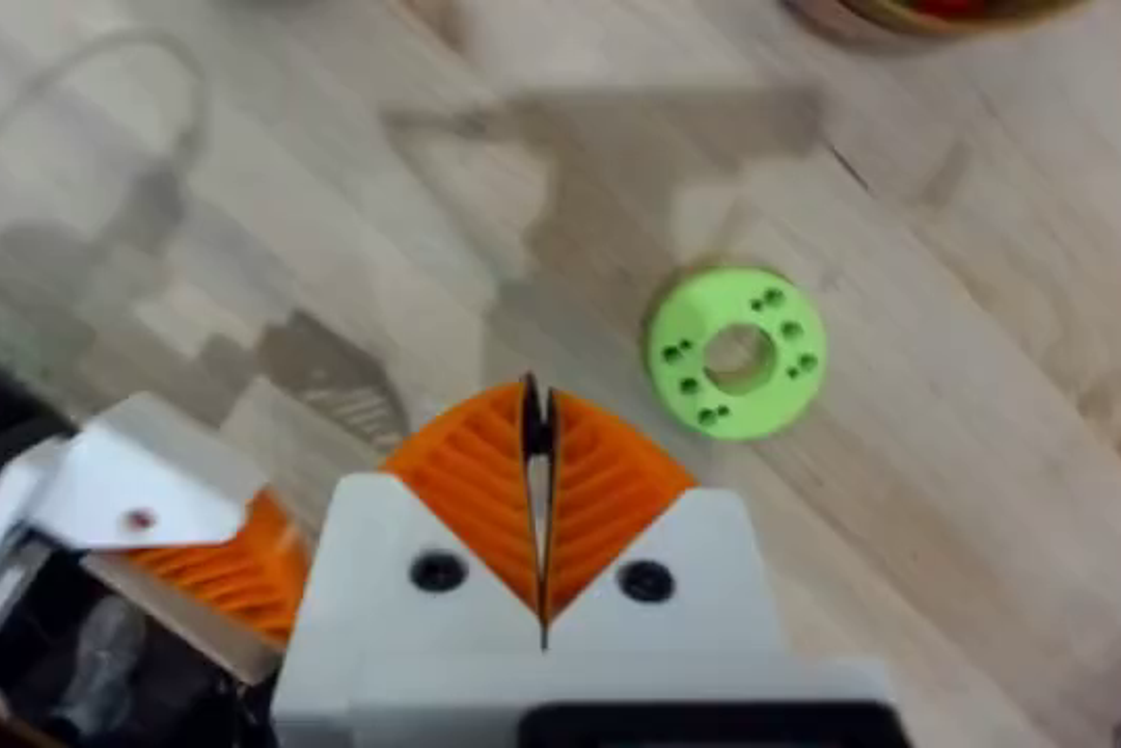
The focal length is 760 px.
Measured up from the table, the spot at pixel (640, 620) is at 31.8cm.
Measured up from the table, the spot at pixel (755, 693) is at 33.1cm.
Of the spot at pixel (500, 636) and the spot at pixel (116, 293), the spot at pixel (500, 636) is higher.
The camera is 39.3cm above the table.
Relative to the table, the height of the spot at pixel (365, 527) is 30.2cm.
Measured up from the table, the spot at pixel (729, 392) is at 1.9cm.
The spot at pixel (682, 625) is 31.9cm above the table.
